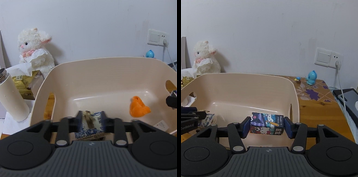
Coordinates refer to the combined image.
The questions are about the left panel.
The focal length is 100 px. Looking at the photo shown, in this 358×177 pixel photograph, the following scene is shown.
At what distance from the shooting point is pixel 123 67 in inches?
9.85

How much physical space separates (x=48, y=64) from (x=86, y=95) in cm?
22.1

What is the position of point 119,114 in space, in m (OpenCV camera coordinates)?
(0.078, 0.068, 0.247)

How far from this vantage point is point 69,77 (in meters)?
0.255

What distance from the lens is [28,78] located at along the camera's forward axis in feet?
0.980

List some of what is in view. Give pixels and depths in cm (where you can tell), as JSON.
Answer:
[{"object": "fluffy white lamb", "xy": [37, 47], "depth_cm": 33.4}, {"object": "bin", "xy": [105, 70], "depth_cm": 25.6}, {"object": "matte cream flask", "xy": [8, 98], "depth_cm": 19.2}, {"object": "crinkly blue-and-white packet", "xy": [91, 123]}]

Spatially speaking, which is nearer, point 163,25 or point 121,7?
point 121,7

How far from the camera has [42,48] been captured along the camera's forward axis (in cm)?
36.2

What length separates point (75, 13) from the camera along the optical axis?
13.73 inches

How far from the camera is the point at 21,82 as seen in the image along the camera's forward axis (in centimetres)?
30.6

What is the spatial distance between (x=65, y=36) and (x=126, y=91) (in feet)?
1.157

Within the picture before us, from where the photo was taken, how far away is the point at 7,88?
18.3 centimetres

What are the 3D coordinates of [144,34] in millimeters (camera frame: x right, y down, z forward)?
(297, -291, 430)

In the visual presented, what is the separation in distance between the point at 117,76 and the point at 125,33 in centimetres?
30.7

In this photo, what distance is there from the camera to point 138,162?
3.8 cm

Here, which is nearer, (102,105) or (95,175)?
(95,175)

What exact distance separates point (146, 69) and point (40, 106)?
27.8cm

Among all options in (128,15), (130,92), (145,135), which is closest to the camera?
(145,135)
